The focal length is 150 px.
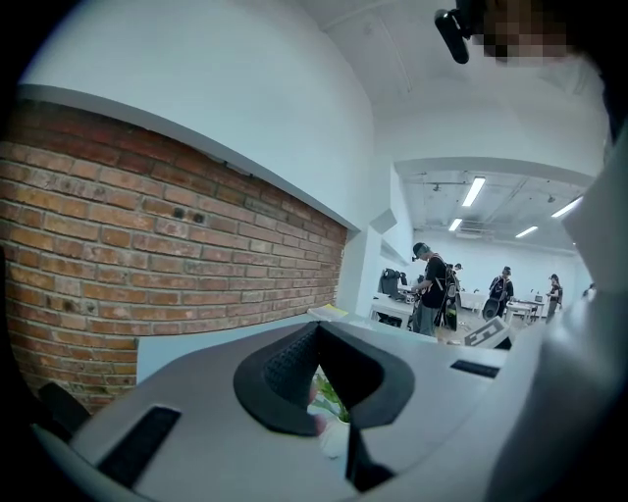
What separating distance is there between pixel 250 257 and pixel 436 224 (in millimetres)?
5786

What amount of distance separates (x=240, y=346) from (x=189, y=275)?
1.797 ft

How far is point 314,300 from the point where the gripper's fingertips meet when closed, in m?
0.95

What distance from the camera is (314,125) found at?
64.5 cm

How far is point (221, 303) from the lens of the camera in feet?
1.72

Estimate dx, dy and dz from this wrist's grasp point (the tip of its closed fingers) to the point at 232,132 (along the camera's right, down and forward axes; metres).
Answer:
(-0.277, -0.427, 0.256)

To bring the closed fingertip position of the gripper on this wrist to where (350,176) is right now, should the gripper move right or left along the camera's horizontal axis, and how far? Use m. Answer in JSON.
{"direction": "right", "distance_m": 0.234}

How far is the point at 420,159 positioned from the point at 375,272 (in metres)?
1.13

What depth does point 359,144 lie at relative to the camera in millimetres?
1056

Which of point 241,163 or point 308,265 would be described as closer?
point 241,163

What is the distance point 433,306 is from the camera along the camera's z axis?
1631 millimetres

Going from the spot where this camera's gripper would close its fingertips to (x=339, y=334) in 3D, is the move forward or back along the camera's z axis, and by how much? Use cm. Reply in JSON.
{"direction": "back", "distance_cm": 2.3}

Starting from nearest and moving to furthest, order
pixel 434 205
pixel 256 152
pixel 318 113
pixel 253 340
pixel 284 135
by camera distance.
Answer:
1. pixel 253 340
2. pixel 256 152
3. pixel 284 135
4. pixel 318 113
5. pixel 434 205

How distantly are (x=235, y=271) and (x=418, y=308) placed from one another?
2.39 meters

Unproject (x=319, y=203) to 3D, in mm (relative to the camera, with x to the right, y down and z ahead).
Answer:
(17, -240, 760)

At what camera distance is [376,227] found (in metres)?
1.28

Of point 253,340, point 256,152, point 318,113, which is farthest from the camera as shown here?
point 318,113

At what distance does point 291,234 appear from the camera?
0.80 metres

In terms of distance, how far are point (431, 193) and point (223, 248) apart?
4034mm

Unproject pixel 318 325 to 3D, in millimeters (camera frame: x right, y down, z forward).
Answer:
(2, 57, 103)

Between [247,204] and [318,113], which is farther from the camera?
[318,113]

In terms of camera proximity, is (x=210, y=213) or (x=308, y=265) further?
(x=308, y=265)

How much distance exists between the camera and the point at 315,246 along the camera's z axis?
37.78 inches

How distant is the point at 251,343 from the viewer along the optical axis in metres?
0.07

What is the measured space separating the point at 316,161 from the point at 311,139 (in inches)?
4.47

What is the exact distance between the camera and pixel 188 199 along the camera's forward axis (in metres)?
0.41

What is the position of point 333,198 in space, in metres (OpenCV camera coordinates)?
(0.097, -0.291, 0.826)
